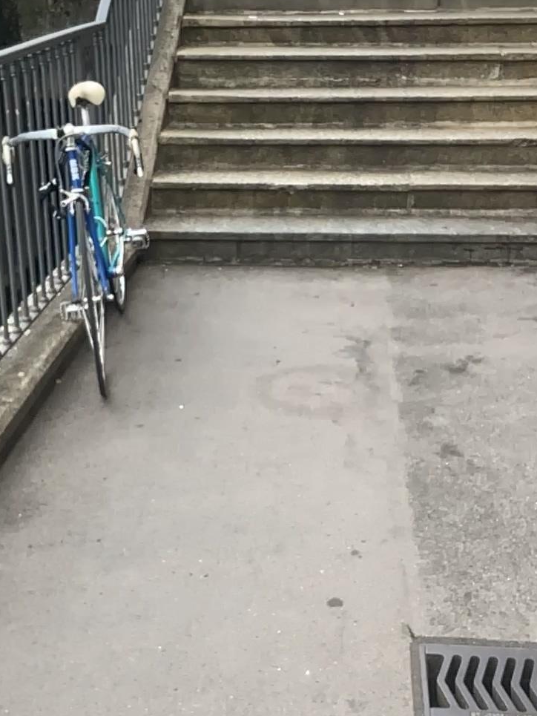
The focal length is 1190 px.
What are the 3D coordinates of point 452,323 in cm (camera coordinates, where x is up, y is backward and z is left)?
(14, -485, -75)

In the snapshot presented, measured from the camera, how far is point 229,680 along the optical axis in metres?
2.55

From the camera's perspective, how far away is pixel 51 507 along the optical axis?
3319 millimetres

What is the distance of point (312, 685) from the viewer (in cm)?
253

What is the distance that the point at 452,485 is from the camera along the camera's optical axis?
137 inches

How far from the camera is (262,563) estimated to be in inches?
119

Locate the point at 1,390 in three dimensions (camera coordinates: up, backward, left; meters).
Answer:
(-0.10, -3.73, 0.84)

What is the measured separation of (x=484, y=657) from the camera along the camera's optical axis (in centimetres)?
266

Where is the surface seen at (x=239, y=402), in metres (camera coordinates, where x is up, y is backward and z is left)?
(-0.15, -4.07, 0.10)

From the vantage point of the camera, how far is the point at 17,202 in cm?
424

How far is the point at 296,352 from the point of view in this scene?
4553mm

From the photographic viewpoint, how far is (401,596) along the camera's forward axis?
288 centimetres
